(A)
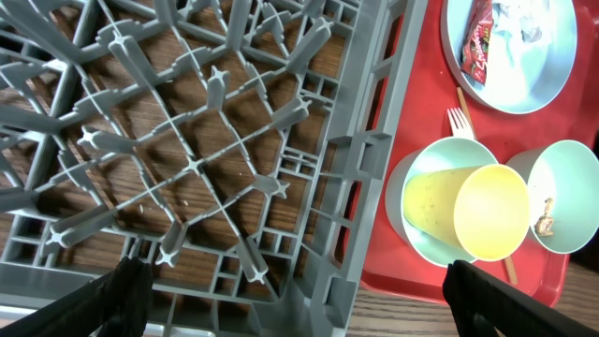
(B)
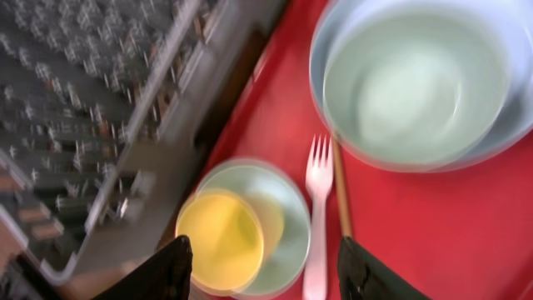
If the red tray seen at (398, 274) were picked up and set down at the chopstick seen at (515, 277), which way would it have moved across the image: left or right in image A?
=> Right.
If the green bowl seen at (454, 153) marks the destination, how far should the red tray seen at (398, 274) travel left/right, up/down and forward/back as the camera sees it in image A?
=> Right 4.9 cm / up 12.5 cm / back 1.9 cm.
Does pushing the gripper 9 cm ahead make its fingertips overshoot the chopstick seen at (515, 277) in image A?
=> No.
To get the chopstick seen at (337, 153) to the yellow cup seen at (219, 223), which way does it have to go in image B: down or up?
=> Down.
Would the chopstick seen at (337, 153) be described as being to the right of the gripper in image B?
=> Yes.
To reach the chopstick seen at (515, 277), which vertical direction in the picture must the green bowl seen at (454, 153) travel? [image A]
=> Down.
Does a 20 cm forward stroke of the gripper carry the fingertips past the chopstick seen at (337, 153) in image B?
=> Yes.
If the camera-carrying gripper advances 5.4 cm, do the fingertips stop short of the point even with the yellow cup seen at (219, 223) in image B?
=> Yes.
